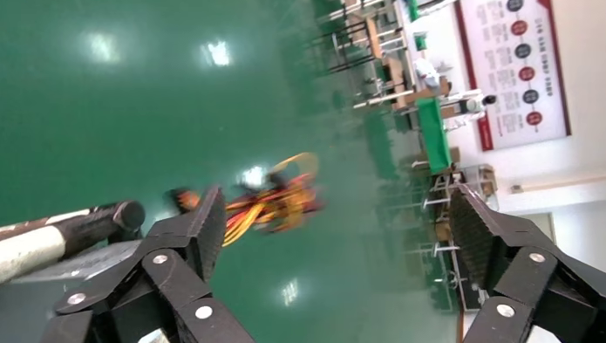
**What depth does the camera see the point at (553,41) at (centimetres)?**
520.4

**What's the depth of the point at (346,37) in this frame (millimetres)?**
3688

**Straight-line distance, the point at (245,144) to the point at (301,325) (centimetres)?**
112.6

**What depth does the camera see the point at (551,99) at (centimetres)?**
532.1

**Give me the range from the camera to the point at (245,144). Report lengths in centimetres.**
206.3

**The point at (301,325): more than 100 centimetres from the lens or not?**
yes

